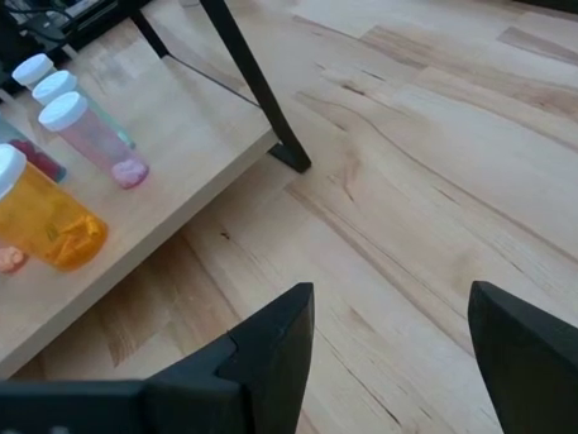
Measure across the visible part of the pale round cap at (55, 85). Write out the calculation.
True span: about 2.6 cm
Opposite edges: (35, 96), (74, 76)
Apparent span = sqrt((74 - 35)^2 + (96 - 76)^2) = 44 px
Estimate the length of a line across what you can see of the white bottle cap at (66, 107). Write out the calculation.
True span: about 2.6 cm
Opposite edges: (46, 128), (79, 95)
Apparent span = sqrt((79 - 46)^2 + (128 - 95)^2) = 47 px
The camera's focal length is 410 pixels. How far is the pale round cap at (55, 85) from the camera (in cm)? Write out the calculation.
Distance = focal length * true span / apparent span = 410 * 2.6 / 44 = 24.2 cm
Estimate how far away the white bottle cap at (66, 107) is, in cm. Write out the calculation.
Distance = focal length * true span / apparent span = 410 * 2.6 / 47 = 22.7 cm
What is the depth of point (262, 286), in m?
0.252
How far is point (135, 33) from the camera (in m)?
0.568
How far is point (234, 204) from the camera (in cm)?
30.0
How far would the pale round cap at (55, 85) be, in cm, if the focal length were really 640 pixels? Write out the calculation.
Distance = focal length * true span / apparent span = 640 * 2.6 / 44 = 37.8 cm
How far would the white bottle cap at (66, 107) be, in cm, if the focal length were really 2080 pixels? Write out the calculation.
Distance = focal length * true span / apparent span = 2080 * 2.6 / 47 = 115.1 cm
